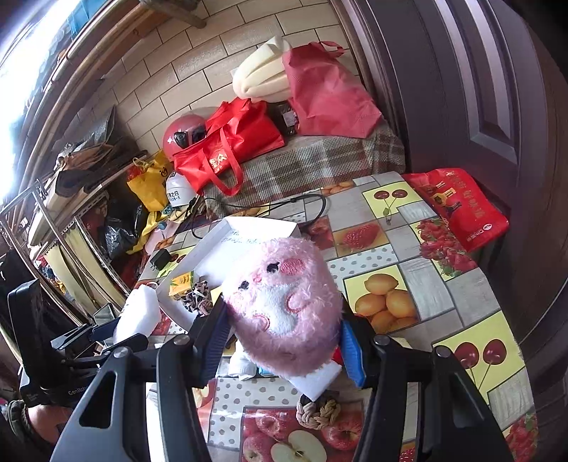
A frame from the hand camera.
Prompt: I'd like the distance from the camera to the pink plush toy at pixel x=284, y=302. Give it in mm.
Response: 95mm.

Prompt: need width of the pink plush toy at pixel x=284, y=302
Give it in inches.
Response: 2.2in.

